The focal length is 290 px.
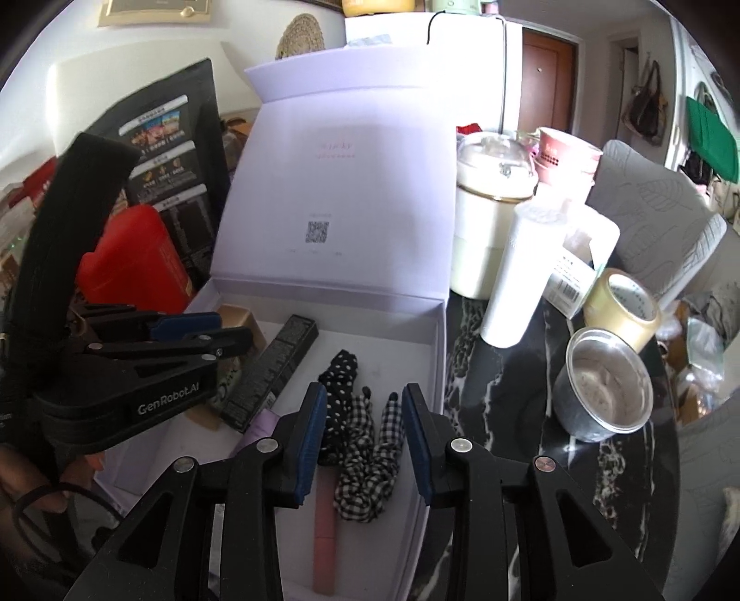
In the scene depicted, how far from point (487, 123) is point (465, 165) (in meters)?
0.635

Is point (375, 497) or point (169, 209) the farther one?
point (169, 209)

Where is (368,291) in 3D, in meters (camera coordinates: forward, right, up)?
(0.223, 0.004, 0.019)

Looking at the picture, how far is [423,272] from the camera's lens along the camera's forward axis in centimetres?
21.3

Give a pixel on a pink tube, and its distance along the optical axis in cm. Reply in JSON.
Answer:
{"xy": [323, 531], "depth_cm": 14.1}

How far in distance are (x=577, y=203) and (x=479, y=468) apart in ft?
1.009

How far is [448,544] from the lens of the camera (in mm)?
138

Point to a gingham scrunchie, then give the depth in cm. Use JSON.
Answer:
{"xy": [365, 462], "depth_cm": 16.5}

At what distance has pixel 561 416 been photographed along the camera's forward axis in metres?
0.179

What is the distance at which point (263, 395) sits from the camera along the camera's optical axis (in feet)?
0.668

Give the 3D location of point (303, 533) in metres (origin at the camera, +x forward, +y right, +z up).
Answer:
(0.146, -0.040, -0.145)

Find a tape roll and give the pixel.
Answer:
(620, 301)

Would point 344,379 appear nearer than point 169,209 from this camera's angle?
Yes

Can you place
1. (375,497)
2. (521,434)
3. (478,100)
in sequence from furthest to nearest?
(478,100), (521,434), (375,497)

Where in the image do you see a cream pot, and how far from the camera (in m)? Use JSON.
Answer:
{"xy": [486, 230], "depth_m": 0.221}

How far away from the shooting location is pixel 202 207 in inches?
9.70

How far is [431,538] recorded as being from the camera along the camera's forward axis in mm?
143

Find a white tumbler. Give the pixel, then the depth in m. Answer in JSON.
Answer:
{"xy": [522, 277], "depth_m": 0.192}

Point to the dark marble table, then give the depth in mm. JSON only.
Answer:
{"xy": [500, 393], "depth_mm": 215}

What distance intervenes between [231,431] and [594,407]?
0.317 meters

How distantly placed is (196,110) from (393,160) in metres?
0.201

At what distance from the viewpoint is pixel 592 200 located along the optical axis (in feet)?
1.630

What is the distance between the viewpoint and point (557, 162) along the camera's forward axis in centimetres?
23.2
